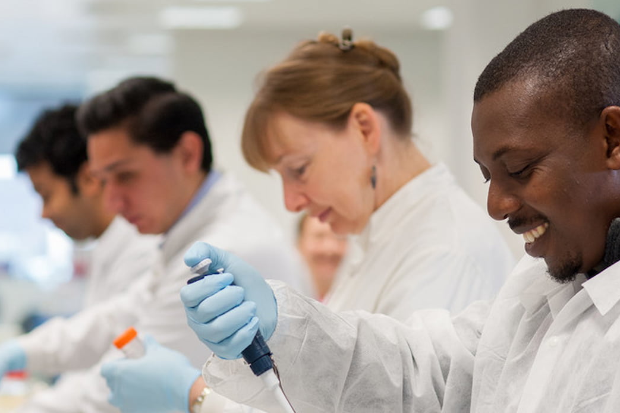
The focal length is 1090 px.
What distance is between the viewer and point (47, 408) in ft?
7.83

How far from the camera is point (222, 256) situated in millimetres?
1269

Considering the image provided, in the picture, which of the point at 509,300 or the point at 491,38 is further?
the point at 491,38

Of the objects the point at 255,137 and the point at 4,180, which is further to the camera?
the point at 4,180

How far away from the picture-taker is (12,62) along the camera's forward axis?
11.8 m

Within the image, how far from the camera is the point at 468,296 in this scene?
5.38 ft

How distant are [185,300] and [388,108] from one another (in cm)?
74

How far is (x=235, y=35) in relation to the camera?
9.93m

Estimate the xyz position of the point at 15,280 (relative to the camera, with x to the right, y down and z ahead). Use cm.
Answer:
(-244, 62, 916)

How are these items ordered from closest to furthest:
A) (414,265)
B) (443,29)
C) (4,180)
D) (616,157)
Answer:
(616,157)
(414,265)
(443,29)
(4,180)

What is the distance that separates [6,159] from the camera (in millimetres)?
14153

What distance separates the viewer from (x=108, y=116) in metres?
2.43

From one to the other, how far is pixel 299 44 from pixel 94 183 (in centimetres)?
147

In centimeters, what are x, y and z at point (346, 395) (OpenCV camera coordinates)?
(4, 23, 132)

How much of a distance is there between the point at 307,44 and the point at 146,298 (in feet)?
3.29

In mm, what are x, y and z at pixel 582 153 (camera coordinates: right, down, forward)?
(277, -54, 1099)

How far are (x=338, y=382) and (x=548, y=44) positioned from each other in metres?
0.47

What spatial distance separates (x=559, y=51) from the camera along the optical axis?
112 cm

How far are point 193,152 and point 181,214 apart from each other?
0.14 metres

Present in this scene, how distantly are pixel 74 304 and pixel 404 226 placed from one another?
6.33m

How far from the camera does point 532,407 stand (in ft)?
3.76

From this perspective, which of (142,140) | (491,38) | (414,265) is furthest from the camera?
(491,38)

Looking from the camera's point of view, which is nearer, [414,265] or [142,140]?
[414,265]
